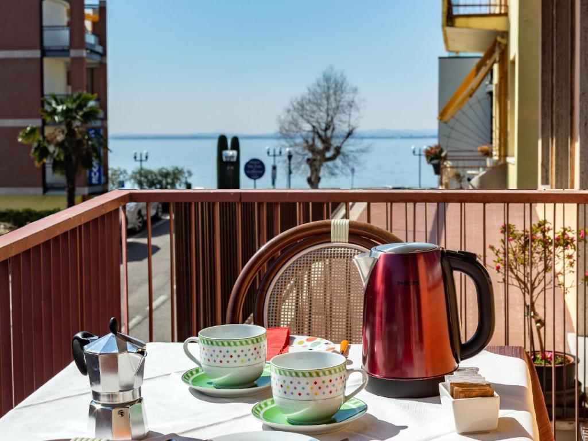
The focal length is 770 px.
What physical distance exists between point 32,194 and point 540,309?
3234cm

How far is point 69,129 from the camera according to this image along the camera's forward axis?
30578 mm

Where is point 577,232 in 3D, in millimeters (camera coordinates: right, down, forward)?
(1233, 54, 3363)

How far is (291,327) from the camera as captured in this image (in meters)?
2.21

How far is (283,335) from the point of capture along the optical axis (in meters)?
1.82

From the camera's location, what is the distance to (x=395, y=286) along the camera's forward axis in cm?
148

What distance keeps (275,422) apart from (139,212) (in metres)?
28.4

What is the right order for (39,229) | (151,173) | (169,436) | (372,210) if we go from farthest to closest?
(151,173)
(372,210)
(39,229)
(169,436)

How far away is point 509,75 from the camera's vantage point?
14.0m

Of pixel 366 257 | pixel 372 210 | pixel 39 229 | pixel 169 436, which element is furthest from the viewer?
pixel 372 210

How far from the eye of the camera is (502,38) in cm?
1460

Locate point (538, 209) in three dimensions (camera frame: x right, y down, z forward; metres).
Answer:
(3.20, -0.14, 10.11)

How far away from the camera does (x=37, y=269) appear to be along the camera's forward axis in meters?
2.79

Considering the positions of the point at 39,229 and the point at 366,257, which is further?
the point at 39,229

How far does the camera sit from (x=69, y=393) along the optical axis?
1519 millimetres

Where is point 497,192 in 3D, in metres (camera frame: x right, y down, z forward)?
(0.88, -0.12, 3.36)

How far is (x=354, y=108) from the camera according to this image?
179 ft

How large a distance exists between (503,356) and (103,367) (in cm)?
94

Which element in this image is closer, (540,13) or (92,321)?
(92,321)

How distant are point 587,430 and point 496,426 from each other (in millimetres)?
2611

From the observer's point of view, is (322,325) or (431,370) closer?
(431,370)

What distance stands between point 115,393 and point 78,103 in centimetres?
3054

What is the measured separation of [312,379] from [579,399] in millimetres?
3847
